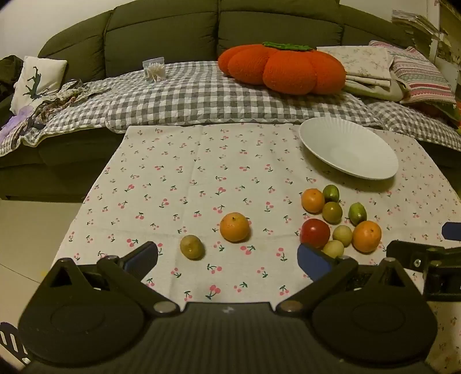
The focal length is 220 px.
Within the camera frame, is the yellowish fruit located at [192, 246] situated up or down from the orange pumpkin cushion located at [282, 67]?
Down.
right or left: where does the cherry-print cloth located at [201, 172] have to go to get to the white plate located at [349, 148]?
Right.
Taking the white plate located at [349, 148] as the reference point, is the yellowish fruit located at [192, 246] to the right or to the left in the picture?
Left.
